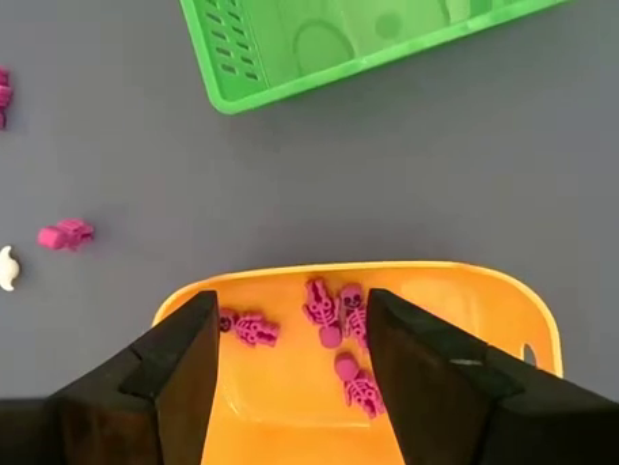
In the camera picture, the jaws need to travel toward the yellow tray at (x=293, y=441) by going down.
The gripper's vertical error to the pink trinket at (x=363, y=393), expressed in its own frame, is 90 mm down.
With respect to the fingers, the pink trinket at (x=363, y=393) is located on the right.
Looking down the gripper's axis, the fingertips are behind the pink trinket at (x=363, y=393) by 82 mm.
The TCP must translate sideways to align with the yellow tray at (x=293, y=441), by 13 mm to the right.
The distance from the fingertips to the white ghost at (x=0, y=271) is 221 mm.
